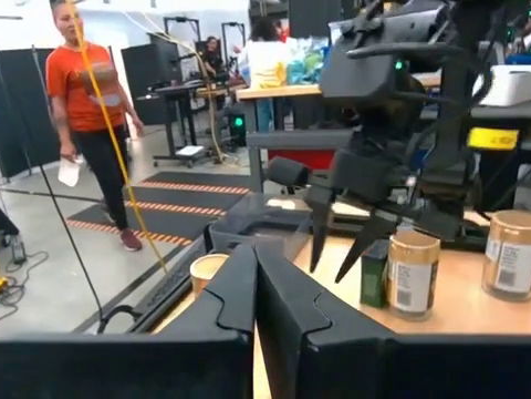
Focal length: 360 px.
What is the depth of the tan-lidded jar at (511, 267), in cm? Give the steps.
Real span ≈ 12.3 cm
Edge pixels: (505, 300), (522, 210)
Span in the image = √((522 - 505)² + (300 - 210)²) = 92 px
Depth = focal length · real span / span in the image = 360 · 12.3 / 92 = 48.1 cm
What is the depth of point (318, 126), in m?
2.519
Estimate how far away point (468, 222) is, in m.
0.669
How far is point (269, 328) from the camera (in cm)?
8.3
